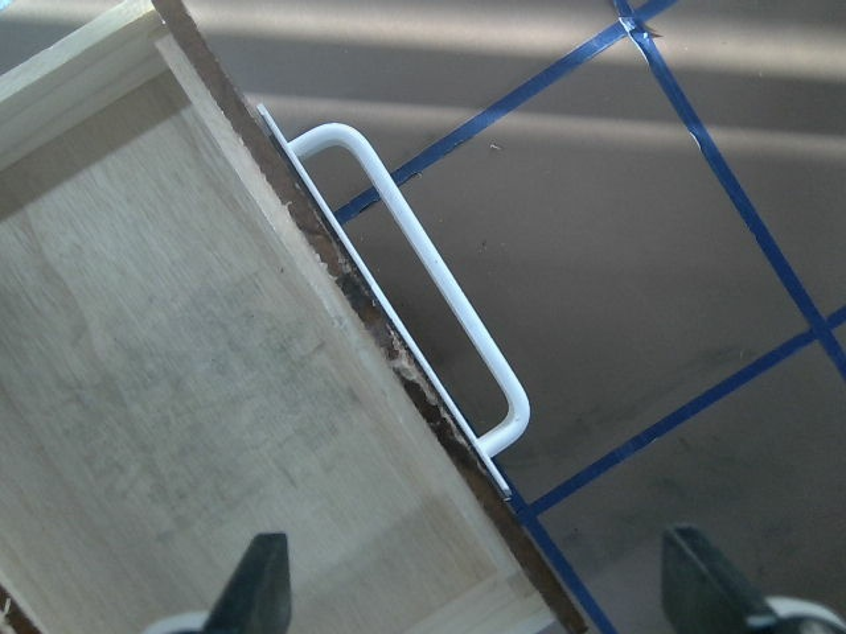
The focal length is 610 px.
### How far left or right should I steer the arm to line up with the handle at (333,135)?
left by 0.052 m

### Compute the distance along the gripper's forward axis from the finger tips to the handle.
0.115 m

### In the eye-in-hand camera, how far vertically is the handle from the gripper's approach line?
up by 0.125 m

